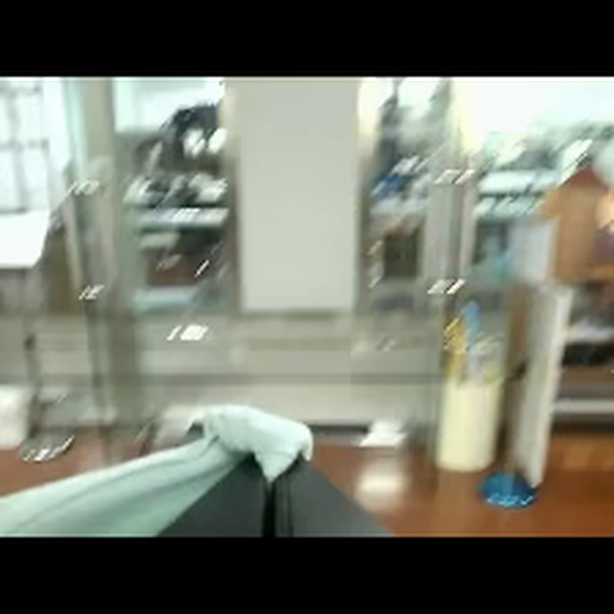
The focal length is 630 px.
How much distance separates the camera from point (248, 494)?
6.09 inches

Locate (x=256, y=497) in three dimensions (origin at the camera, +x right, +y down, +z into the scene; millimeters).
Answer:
(-3, 39, 155)

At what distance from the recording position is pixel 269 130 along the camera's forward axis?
77.91 inches

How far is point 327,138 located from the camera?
6.406 ft

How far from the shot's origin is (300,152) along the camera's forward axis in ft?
6.514

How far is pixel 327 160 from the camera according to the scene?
1.977m

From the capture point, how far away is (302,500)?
152 mm

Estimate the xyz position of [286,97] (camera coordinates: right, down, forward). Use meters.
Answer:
(0.061, -0.751, 1.933)

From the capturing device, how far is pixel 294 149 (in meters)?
1.985

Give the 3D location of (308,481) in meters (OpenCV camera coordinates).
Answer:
(0.011, 0.036, 0.164)

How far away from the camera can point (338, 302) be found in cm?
215.7

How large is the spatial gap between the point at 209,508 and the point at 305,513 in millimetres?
22

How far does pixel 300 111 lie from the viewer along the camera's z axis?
76.33 inches

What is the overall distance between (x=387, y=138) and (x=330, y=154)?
181 millimetres
